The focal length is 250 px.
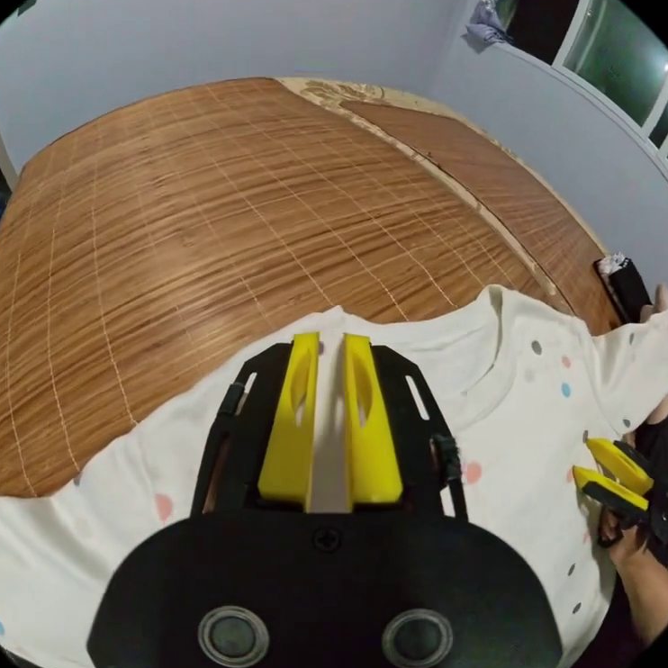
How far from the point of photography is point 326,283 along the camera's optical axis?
25.2cm

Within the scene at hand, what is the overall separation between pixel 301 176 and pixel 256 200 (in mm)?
89

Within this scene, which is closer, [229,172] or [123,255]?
[123,255]

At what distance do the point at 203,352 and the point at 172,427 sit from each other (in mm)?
67

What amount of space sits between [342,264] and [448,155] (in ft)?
1.777

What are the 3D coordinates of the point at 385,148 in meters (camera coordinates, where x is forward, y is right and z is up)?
(0.445, 0.109, 0.384)

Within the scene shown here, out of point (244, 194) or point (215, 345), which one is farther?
point (244, 194)

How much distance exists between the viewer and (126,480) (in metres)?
0.122

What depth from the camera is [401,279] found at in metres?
0.275

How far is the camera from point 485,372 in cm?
24.1

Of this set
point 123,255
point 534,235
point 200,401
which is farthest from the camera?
point 534,235

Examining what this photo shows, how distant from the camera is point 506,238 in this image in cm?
38.7

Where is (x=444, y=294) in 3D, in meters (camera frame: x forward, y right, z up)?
(0.279, 0.128, 0.046)

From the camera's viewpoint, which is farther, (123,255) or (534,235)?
(534,235)

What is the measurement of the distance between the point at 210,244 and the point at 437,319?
0.254 m

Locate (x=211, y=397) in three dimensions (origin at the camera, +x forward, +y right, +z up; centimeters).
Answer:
(17.1, -9.0, -4.6)

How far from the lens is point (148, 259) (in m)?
0.224

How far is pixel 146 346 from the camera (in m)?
0.185

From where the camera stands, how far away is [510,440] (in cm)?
21.4

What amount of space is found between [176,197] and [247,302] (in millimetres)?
208

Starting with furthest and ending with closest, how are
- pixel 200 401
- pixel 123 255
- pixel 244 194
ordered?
pixel 244 194 → pixel 123 255 → pixel 200 401

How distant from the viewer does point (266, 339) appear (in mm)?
194

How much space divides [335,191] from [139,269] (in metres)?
0.271
